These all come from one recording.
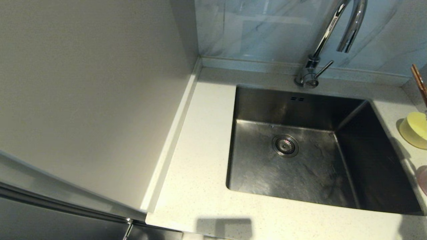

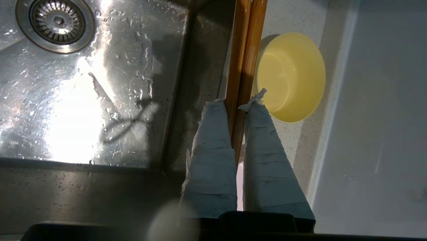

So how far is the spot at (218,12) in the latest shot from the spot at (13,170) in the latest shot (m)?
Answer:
Approx. 0.449 metres.
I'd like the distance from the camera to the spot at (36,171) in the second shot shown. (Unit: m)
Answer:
Approx. 0.379 metres.
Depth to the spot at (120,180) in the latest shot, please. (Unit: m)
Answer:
Approx. 0.423 metres.
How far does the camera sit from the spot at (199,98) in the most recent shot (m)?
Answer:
Approx. 0.386 metres.
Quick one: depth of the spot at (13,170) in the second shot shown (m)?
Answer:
Approx. 0.368 metres.
